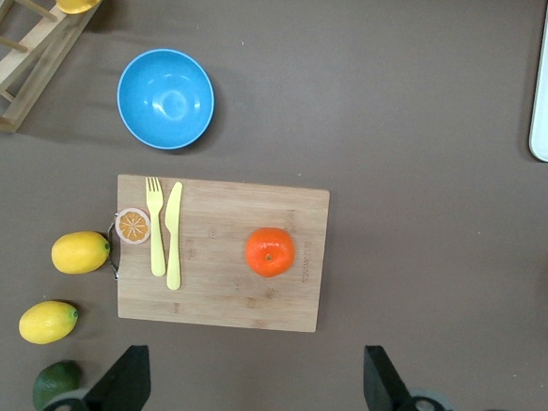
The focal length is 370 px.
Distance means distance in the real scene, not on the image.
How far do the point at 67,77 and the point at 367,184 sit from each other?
49.0 centimetres

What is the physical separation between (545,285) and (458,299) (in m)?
0.15

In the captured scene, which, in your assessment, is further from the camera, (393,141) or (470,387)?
(470,387)

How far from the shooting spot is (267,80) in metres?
0.56

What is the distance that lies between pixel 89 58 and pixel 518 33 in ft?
2.11

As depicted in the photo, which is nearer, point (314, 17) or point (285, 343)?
point (314, 17)

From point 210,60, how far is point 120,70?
137 mm

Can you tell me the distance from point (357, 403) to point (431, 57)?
0.58 metres

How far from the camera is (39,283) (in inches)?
23.82

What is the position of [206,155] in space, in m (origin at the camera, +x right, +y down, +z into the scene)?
(-0.105, -0.077, 0.573)

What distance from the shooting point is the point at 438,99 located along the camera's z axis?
0.56 m

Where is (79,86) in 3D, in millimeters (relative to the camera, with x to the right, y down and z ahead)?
(-297, -181, 563)

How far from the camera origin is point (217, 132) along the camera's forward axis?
22.35 inches

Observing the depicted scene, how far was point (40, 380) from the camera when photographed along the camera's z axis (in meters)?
0.58

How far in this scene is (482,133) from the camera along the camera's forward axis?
56.0 cm

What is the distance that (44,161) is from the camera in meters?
0.58

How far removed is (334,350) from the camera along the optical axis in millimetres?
611

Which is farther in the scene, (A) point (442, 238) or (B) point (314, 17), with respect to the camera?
(A) point (442, 238)

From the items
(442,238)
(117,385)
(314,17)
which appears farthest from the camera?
(442,238)

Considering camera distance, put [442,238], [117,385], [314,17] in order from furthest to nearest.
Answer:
1. [442,238]
2. [314,17]
3. [117,385]

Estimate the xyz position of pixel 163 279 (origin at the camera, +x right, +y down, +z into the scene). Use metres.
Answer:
(-0.179, 0.120, 0.588)

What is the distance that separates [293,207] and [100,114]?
332 mm

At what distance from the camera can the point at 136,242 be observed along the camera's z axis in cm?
57.6
